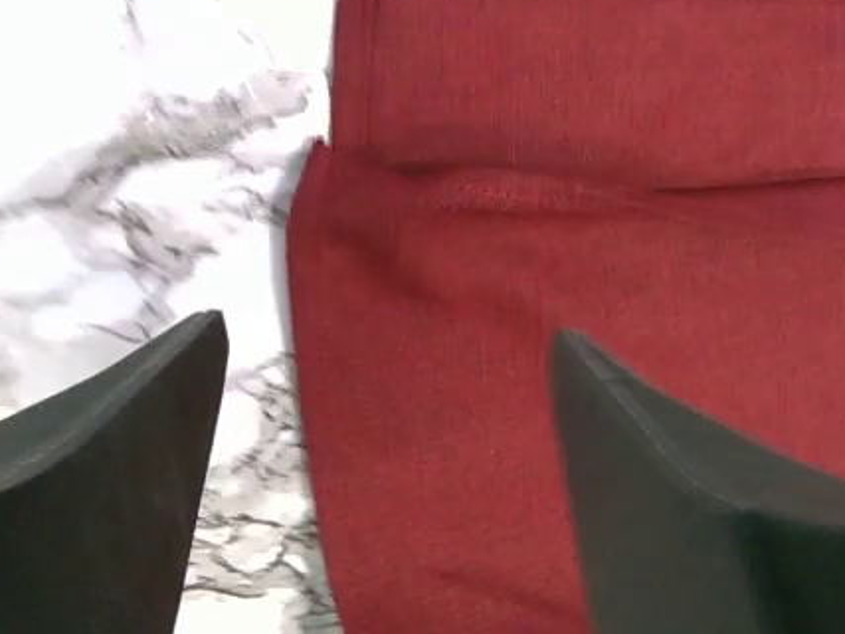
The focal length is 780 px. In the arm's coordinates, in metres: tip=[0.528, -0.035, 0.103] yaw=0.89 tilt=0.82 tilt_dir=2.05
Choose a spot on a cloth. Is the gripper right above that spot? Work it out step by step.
Cloth: pixel (764, 181)
Where the gripper would land: (285, 279)
Offset right in the image ~ 0.178 m
Offset up in the image ~ 0.025 m
Image right, in the arm's axes = (cos(yaw), sin(yaw)) = (cos(0.89), sin(0.89)) = (0.629, 0.777)
Image up, in the arm's axes = (-sin(yaw), cos(yaw)) = (-0.777, 0.629)
Move = offset right * image right + offset up * image up = 0.178 * (0.629, 0.777) + 0.025 * (-0.777, 0.629) = (0.093, 0.154) m
Goal = tip + move = (0.528, -0.035) + (0.093, 0.154) = (0.621, 0.119) m
Length of the move = sqrt(0.093**2 + 0.154**2) = 0.180 m
Lined up (within 0.02 m)? 0.180 >= 0.02, so no
